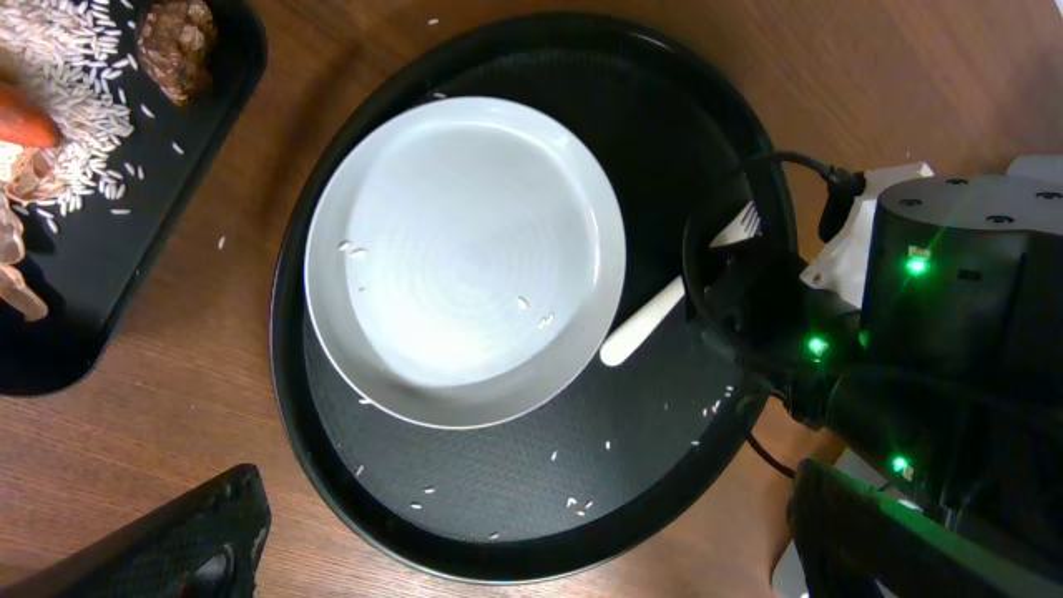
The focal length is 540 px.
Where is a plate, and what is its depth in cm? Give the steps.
Location: (462, 273)
Edges: (465, 98), (465, 427)
Span in pixels = 427 - 98 = 329 px
Real span ≈ 19.5 cm
Depth = focal length * real span / span in pixels = 540 * 19.5 / 329 = 32.0 cm
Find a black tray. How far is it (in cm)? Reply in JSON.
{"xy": [87, 264], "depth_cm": 24.5}
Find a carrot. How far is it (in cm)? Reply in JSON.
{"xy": [27, 125], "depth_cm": 21.8}
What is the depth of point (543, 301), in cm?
34.5
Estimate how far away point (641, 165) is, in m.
0.351
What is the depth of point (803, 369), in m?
0.261
